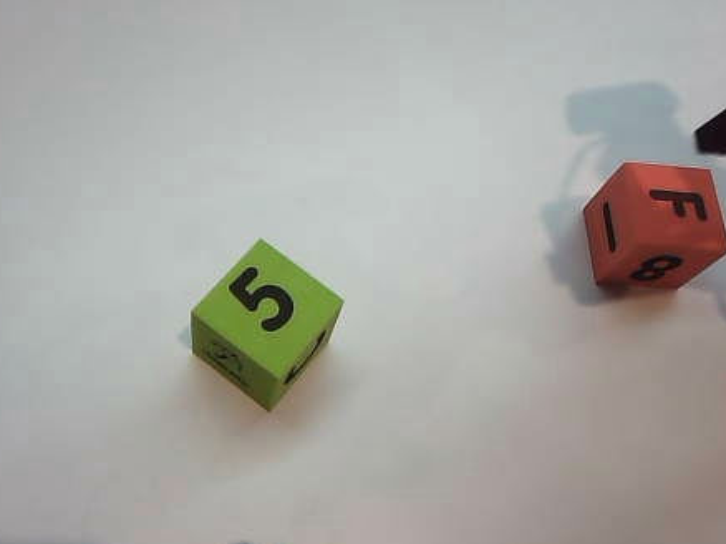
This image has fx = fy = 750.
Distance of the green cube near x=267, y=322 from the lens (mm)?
~337 millimeters
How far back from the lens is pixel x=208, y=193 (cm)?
~42.2 centimeters
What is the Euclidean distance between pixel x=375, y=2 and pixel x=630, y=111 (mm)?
~185 millimeters
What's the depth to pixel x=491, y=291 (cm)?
~42.8 centimeters
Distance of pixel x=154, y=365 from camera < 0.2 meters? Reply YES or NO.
NO
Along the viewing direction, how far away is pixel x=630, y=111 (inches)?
~20.0 inches
